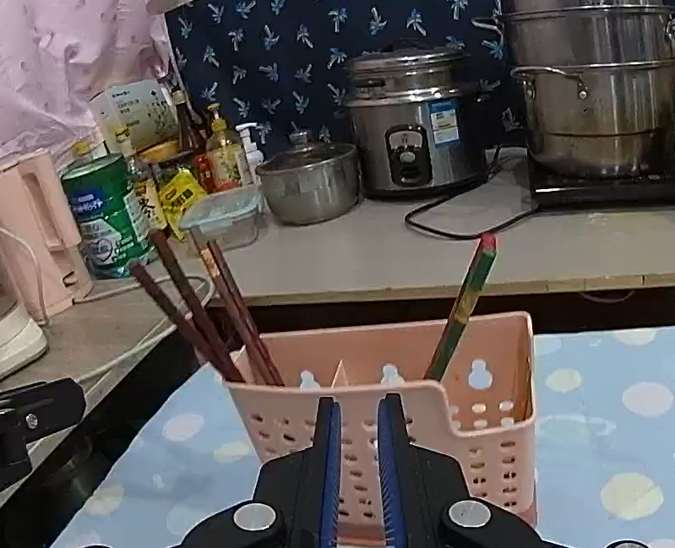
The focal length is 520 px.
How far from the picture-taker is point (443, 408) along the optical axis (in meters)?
0.271

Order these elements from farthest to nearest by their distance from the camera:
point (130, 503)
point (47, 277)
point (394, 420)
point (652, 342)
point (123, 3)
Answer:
point (123, 3)
point (47, 277)
point (652, 342)
point (130, 503)
point (394, 420)

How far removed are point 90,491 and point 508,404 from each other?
57.4 centimetres

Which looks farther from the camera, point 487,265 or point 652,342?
point 652,342

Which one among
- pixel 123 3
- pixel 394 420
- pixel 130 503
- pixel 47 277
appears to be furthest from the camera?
pixel 123 3

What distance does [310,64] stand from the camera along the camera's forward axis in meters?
1.151

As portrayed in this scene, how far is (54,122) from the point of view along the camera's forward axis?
0.904m

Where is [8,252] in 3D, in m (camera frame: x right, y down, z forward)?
(-0.479, -0.034, 0.655)

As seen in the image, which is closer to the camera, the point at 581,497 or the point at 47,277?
the point at 581,497

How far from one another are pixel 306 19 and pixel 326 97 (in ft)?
0.634

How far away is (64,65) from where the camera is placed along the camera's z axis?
941mm

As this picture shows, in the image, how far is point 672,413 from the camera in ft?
1.195

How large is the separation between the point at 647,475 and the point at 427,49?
76.9 centimetres

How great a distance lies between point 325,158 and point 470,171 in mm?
259

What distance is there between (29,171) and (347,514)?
0.640m

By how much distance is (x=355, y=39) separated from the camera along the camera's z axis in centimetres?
108.3

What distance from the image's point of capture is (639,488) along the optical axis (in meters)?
0.309

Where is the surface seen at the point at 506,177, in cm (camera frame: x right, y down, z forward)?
(32.2, -18.6, 95.6)

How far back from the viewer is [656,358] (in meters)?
0.434

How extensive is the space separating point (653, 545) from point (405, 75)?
76.7 cm

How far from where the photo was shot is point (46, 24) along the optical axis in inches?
34.46

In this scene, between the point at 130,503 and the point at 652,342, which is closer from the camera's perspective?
the point at 130,503

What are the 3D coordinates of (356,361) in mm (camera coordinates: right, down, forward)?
(13, 59, 347)
